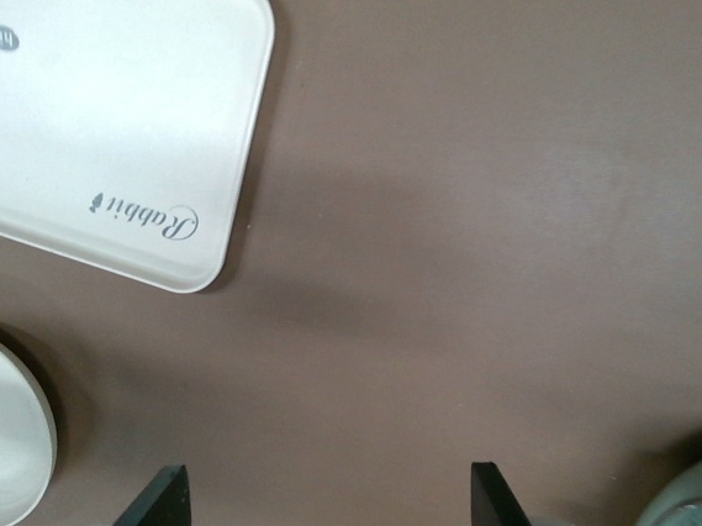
Which horizontal and vertical shift centers the end effector on the tray at pixel (110, 110), in mm?
To center the tray at pixel (110, 110) on the tool axis, the gripper moves 171 mm left and 175 mm up.

For alignment with the plate at pixel (9, 422), is a rightward move of the end effector required?
No.

The tray at pixel (110, 110) — how far ahead of the fingertips along the approach axis, in mm?
Along the gripper's pointing direction, the tray at pixel (110, 110) lies ahead of the fingertips by 205 mm.

Estimate the camera's range to the plate at pixel (9, 422). In mm, please.
The plate at pixel (9, 422) has a depth from the camera of 412 mm.

